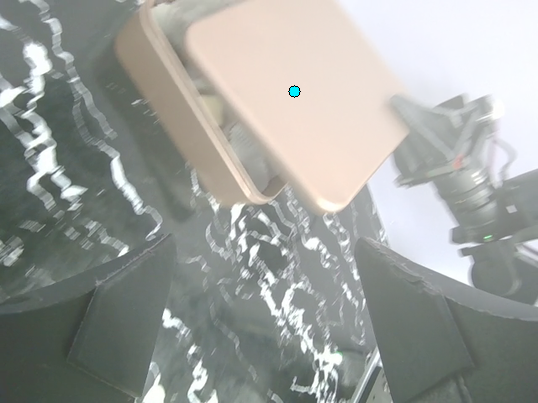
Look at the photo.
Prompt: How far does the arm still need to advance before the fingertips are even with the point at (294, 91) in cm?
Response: About 15.8 centimeters along the axis.

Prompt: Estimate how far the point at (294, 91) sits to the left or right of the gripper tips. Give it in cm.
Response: It's 2.1 centimeters to the right.

